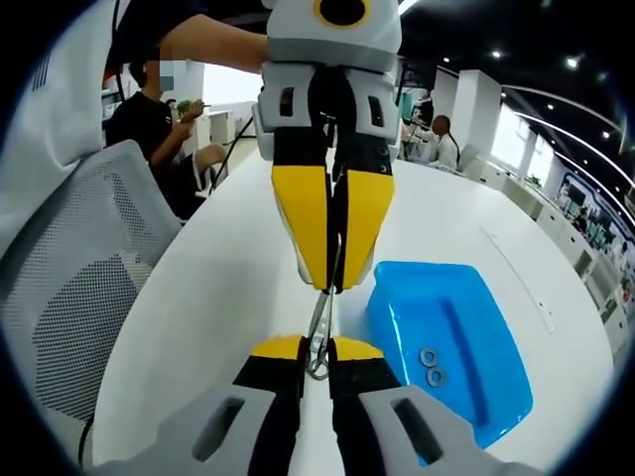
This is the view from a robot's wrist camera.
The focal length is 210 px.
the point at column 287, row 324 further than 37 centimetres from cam no
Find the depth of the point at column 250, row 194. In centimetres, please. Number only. 35.3
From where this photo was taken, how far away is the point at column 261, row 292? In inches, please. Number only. 7.7
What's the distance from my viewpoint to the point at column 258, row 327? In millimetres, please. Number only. 164
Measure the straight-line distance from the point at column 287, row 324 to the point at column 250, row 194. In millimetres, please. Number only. 257
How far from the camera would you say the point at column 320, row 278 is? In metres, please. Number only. 0.076
